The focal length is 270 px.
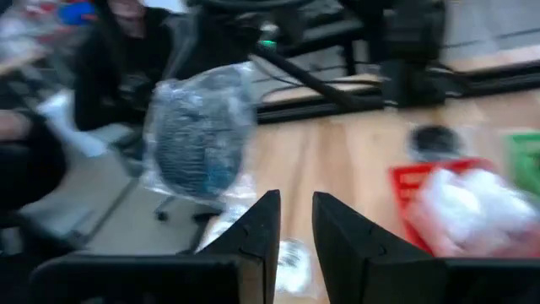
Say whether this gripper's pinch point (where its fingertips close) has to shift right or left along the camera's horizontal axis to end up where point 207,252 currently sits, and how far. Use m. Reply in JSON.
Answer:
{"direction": "left", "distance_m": 0.024}

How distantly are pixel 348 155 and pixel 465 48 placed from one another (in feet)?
8.739

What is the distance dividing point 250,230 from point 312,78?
53.3 cm

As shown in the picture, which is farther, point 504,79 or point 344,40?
point 344,40

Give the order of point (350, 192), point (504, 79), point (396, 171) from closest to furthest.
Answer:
point (396, 171), point (350, 192), point (504, 79)

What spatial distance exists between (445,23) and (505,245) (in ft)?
1.156

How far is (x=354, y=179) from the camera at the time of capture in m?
0.438

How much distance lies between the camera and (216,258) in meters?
0.036

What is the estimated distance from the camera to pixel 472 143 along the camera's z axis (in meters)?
0.427

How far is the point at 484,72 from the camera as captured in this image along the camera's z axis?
0.545m

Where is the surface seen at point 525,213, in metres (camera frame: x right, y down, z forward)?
(0.239, 0.056, 0.255)

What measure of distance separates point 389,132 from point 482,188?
0.758 ft

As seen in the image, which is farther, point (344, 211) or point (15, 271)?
point (15, 271)

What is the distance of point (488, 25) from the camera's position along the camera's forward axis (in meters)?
2.607

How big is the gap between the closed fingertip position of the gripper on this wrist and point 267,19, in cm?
14.3

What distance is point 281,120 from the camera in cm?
63.6

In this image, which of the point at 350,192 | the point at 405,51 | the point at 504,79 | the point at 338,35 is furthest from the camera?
the point at 338,35

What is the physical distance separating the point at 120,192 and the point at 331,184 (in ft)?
6.962

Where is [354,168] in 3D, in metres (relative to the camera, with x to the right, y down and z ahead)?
(0.142, 0.026, 0.459)

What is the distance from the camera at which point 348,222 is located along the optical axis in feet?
0.251

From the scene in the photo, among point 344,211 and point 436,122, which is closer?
point 344,211

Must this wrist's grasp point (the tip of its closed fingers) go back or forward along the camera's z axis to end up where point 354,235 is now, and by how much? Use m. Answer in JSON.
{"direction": "back", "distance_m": 0.040}

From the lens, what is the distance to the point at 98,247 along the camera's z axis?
5.635 feet

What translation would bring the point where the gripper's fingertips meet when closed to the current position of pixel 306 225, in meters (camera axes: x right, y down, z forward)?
(0.043, 0.086, 0.288)

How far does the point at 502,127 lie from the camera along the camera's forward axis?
43.5 cm

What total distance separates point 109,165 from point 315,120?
97.46 inches

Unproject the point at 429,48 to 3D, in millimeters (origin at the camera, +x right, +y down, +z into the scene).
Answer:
(264, -174, 452)
